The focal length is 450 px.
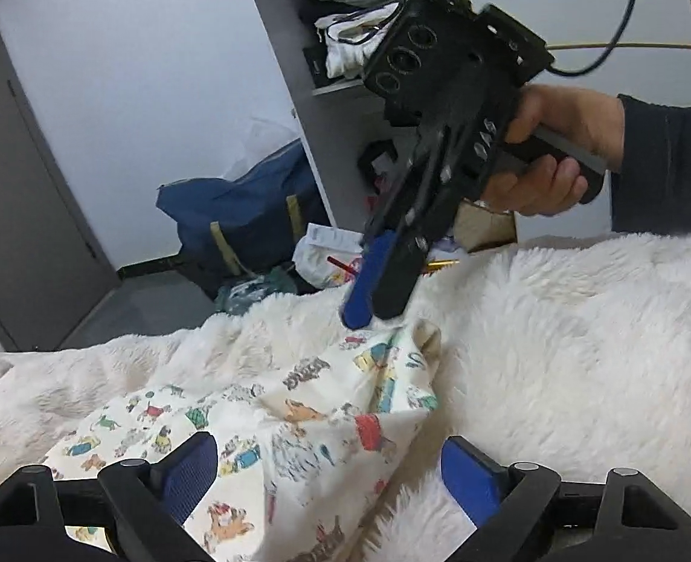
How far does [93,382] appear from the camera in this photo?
1.169 feet

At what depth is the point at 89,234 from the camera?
6.786ft

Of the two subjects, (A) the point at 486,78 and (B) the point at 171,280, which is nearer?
(A) the point at 486,78

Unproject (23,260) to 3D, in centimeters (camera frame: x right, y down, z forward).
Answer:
(-146.4, -14.2, 170.2)

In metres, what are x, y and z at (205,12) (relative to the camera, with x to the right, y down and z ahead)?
(-0.516, -1.042, 1.458)

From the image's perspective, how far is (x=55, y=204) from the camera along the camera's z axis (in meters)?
1.88

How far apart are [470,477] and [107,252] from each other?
2.46 m

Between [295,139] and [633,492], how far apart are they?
1.65 meters

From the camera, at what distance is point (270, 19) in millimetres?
1002

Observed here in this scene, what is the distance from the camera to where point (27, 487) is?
0.07 metres

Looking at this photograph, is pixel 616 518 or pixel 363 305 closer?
pixel 616 518

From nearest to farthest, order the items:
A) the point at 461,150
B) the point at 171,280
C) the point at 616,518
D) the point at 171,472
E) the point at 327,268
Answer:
1. the point at 616,518
2. the point at 171,472
3. the point at 461,150
4. the point at 327,268
5. the point at 171,280

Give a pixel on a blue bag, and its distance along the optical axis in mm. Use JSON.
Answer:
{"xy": [241, 208], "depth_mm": 1310}

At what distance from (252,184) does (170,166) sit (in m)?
0.76

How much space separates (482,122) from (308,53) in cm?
107.1

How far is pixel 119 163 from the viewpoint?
1890 millimetres

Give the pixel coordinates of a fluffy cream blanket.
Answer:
(616, 360)

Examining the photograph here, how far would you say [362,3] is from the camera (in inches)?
43.19

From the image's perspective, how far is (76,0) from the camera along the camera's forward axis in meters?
1.47
